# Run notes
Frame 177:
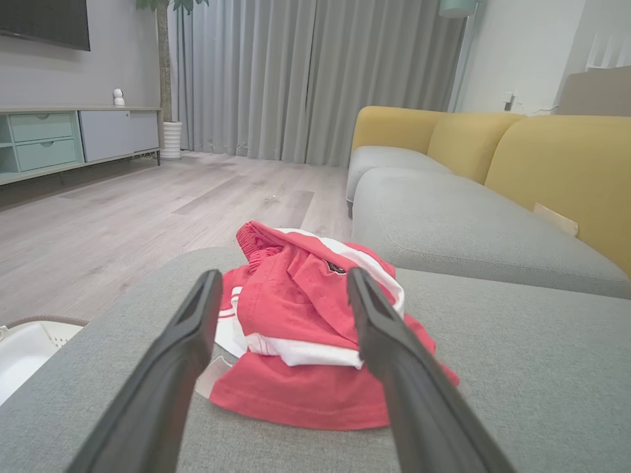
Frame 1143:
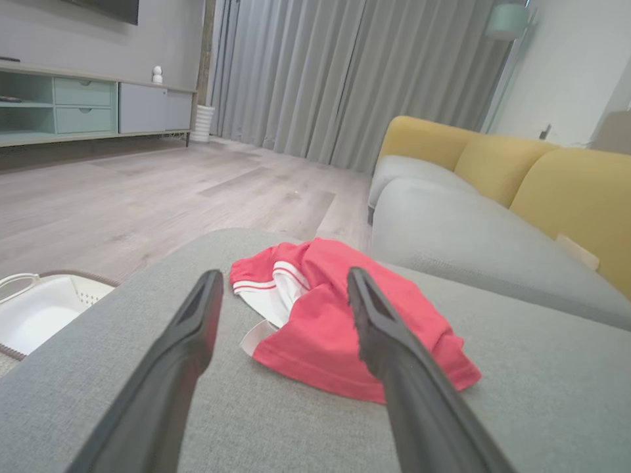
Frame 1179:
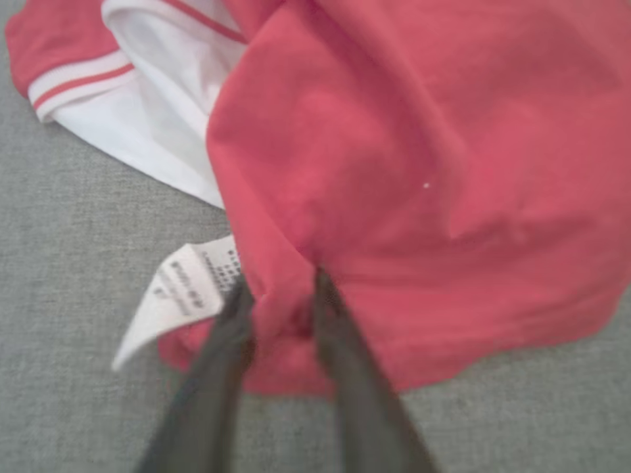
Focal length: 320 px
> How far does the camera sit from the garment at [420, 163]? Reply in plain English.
The depth is 0.09m.
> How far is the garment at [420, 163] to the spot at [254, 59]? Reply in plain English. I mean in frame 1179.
They're about 0.05m apart.
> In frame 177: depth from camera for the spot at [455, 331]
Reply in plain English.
Somewhere near 0.36m.
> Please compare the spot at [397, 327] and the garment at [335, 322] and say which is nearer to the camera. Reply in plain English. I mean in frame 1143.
It looks like the spot at [397, 327] is nearer.
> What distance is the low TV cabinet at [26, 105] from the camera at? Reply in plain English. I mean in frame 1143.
Looks like 1.42m.
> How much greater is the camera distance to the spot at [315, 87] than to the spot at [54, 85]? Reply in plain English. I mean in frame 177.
1.54m farther.
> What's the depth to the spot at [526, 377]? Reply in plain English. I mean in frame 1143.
Around 0.33m.
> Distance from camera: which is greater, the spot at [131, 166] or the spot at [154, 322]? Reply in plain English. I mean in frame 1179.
The spot at [131, 166] is farther.
